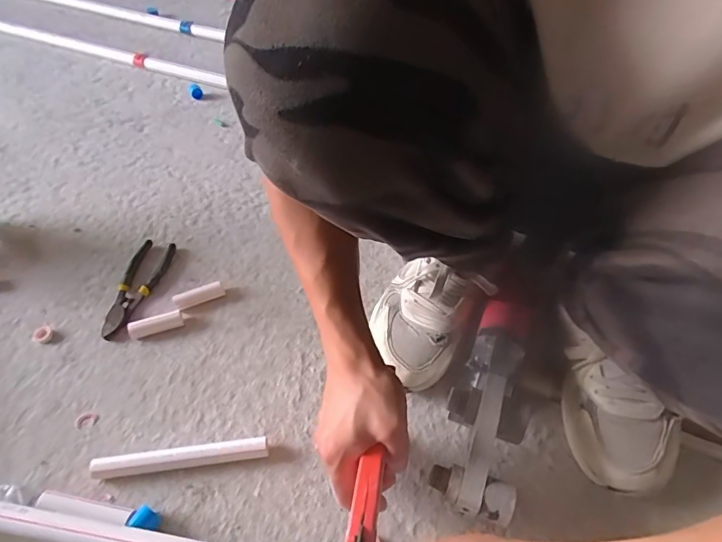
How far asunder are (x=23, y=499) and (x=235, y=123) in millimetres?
660

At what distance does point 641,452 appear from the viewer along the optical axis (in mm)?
448

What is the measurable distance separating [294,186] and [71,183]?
0.703 metres

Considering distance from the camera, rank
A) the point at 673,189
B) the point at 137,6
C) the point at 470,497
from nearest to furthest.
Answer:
the point at 673,189
the point at 470,497
the point at 137,6

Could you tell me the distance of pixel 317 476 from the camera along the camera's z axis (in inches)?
18.68

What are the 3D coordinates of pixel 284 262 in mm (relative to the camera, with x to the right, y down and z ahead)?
(-110, -12, 658)

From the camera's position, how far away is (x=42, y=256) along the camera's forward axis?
66.2 cm

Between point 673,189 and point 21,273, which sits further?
point 21,273

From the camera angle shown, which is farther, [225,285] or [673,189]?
[225,285]

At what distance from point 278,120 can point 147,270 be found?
0.513m

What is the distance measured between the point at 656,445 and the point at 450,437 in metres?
0.198

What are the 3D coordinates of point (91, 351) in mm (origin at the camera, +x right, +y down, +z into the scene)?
(-334, 100, 566)

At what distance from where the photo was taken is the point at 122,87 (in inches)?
37.49

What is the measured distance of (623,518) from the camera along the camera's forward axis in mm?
452

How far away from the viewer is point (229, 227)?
0.700 meters

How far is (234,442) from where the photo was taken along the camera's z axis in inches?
18.90

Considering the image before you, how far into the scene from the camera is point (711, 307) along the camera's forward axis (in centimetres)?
16.4

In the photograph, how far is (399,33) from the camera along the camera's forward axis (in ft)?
0.578

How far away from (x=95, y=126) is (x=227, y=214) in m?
0.353

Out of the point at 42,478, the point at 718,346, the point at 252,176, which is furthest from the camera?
the point at 252,176

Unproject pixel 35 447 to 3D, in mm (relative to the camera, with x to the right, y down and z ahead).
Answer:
(-350, 190, 490)

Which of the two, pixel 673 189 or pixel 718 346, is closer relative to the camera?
pixel 718 346

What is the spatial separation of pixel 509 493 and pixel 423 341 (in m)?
0.179
